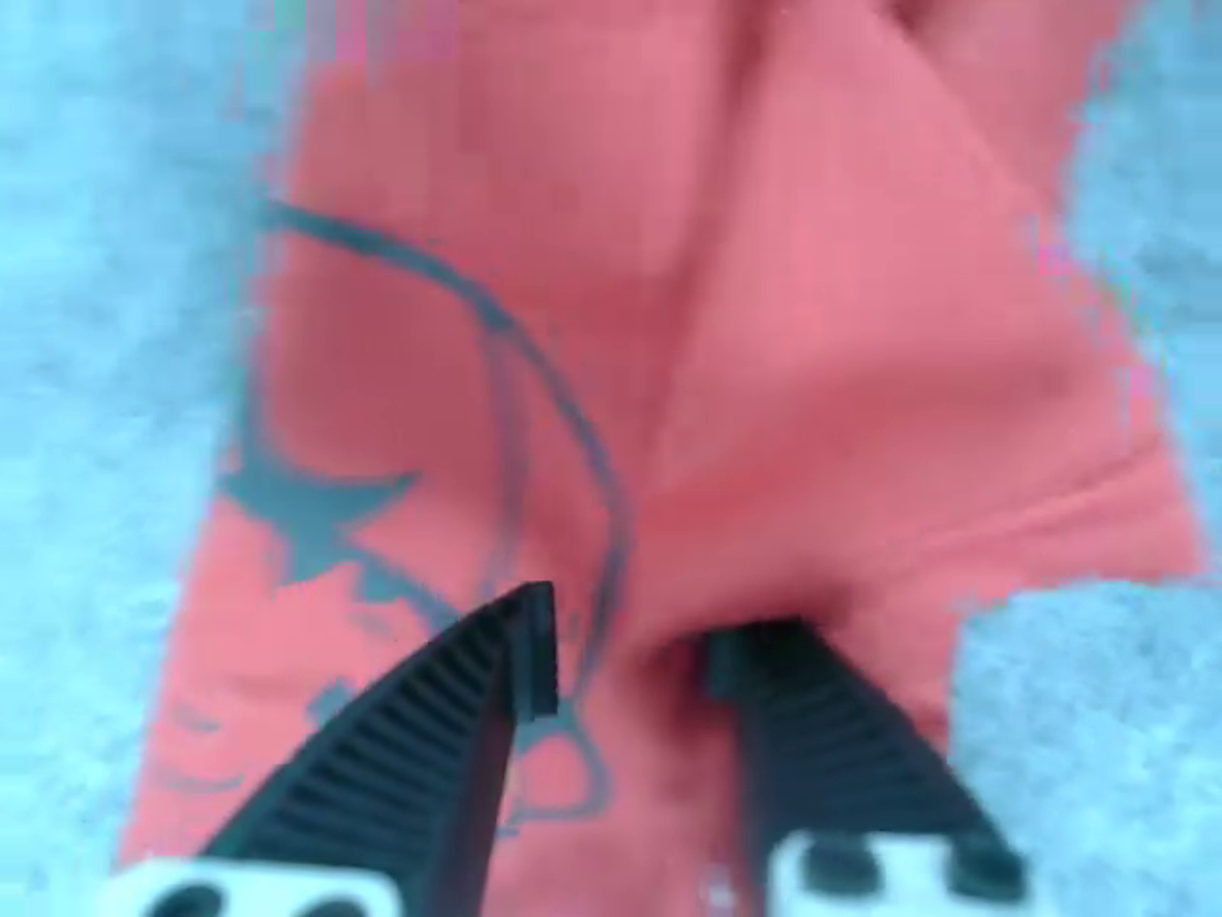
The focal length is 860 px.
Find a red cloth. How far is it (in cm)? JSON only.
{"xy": [860, 383], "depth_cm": 12.1}
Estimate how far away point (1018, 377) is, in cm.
12.3
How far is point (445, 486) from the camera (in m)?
0.144
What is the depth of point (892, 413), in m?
0.123
